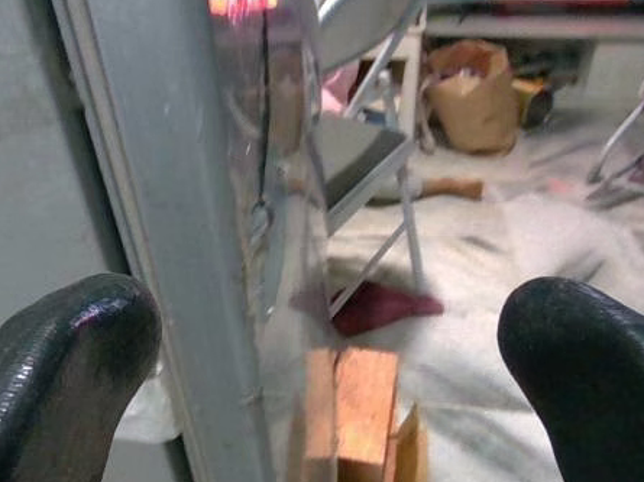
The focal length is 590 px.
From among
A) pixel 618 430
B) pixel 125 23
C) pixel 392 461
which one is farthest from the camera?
pixel 392 461

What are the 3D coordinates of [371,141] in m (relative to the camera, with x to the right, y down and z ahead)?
(0.084, -0.173, 1.048)

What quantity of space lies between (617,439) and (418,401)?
1.012m

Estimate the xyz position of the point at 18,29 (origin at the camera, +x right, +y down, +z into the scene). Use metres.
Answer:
(-0.093, -0.064, 0.178)

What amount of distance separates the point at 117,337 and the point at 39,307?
1.2 centimetres

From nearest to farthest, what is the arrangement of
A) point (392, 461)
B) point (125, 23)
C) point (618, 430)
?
point (618, 430), point (125, 23), point (392, 461)

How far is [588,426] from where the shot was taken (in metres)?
0.082

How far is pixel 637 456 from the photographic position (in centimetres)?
7.2

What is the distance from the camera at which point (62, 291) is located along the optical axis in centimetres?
8.2

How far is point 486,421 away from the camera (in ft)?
3.318

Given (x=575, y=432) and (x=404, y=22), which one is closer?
(x=575, y=432)

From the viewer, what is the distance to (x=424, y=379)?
1.087 m

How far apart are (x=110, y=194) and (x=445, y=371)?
98.2cm

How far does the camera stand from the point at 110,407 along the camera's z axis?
8.4 centimetres

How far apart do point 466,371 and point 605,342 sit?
1.078 m

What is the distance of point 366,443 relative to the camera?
0.763 meters

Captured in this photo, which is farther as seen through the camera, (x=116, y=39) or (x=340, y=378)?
(x=340, y=378)

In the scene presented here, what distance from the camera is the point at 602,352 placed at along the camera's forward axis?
0.078 metres

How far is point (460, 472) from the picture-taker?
932 millimetres

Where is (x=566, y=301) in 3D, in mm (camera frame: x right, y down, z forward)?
(36, 9, 89)

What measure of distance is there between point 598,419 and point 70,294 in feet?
0.243
